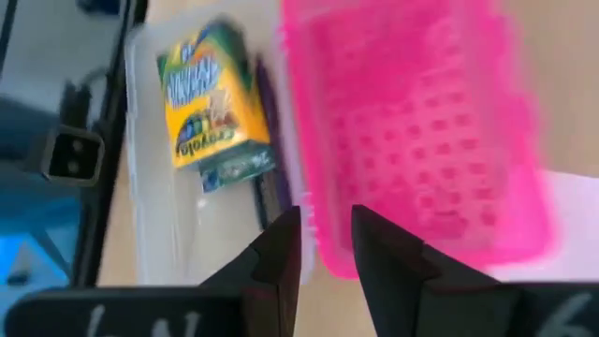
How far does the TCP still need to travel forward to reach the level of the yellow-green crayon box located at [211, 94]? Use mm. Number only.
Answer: 124
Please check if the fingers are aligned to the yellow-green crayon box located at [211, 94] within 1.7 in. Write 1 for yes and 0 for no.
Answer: 0
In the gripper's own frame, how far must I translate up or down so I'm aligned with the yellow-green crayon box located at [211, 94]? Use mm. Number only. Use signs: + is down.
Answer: -29
